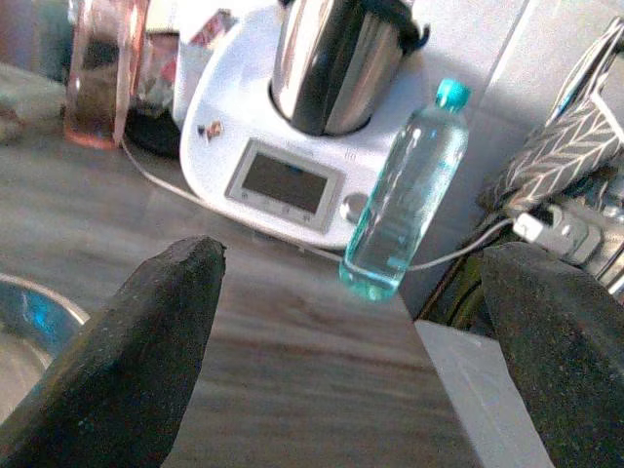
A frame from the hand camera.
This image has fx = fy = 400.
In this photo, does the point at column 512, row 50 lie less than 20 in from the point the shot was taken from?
No.
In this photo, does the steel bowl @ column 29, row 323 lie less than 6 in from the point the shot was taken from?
No.
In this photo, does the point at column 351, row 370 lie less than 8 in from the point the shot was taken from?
No.
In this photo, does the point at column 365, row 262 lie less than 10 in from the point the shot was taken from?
No.
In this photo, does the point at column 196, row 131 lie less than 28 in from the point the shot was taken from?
Yes.
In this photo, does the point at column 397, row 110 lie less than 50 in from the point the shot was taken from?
Yes.
